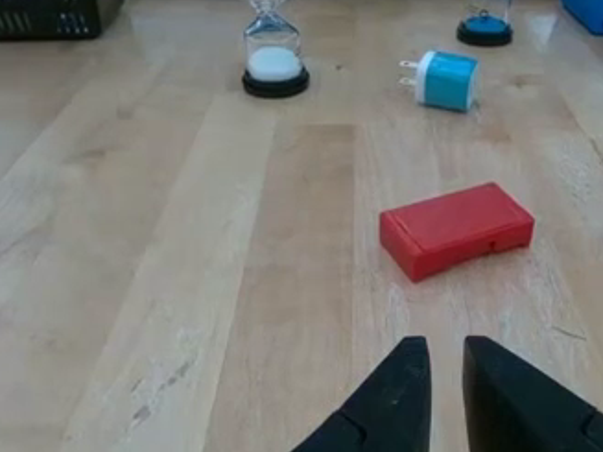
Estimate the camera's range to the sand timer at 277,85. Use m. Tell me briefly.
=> The distance from the camera to the sand timer at 277,85 is 0.393m.
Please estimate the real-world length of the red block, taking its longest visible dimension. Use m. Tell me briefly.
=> The overall length of the red block works out to 0.064m.
